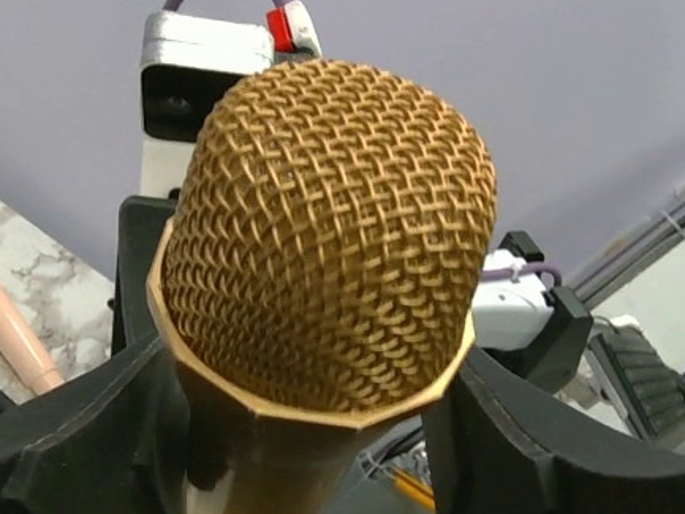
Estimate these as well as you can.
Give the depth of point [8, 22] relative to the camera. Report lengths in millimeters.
About 659 mm
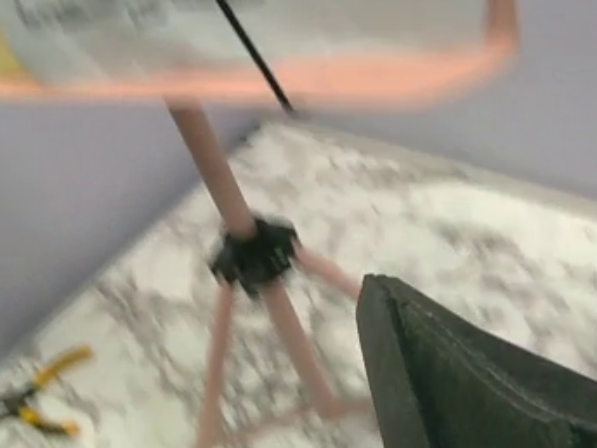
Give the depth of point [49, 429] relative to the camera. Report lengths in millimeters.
About 726 mm
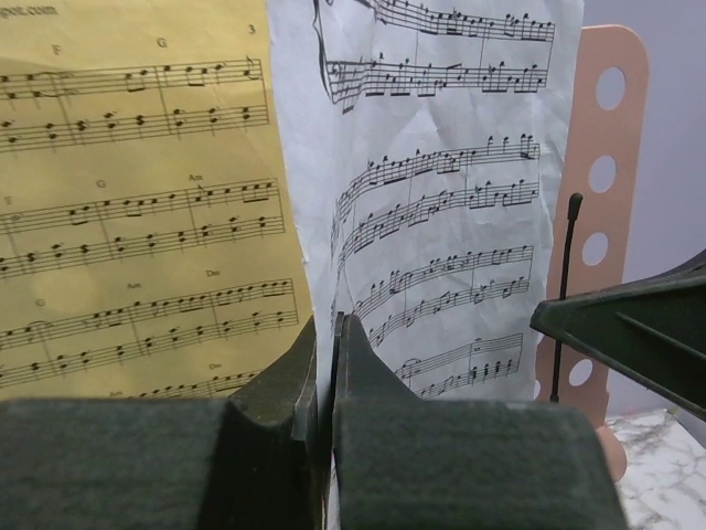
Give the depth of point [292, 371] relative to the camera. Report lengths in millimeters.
About 92 mm
